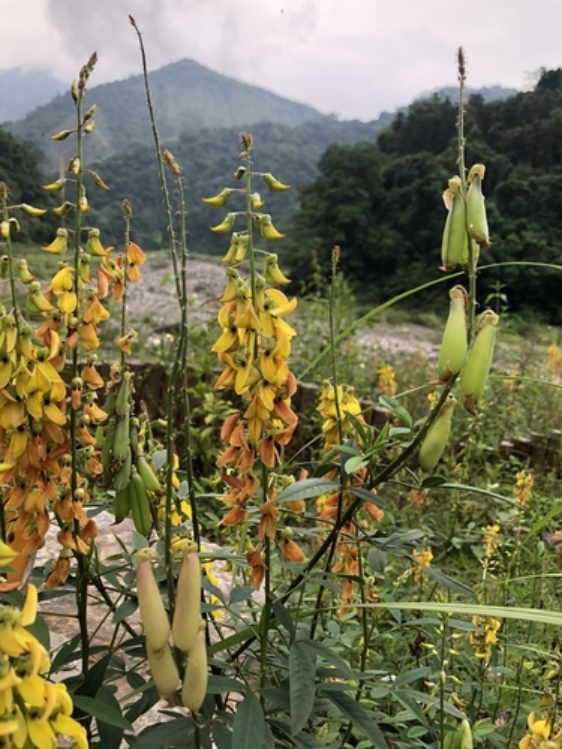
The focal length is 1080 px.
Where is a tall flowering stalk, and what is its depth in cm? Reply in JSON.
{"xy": [255, 358], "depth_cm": 53.2}
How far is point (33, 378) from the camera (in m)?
0.532
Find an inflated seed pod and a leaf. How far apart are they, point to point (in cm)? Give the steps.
Inflated seed pod: at (188, 601), depth ≈ 39.3 cm
Leaf: at (300, 685), depth ≈ 48.5 cm
Offset across the image ≈ 7.1 cm
Depth offset = 48.5 - 39.3 = 9.2 cm
Total distance = √(offset across the image² + depth offset²) = √(7.1² + 9.2²) = 11.6 cm
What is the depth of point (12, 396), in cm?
53.3
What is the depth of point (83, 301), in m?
0.596
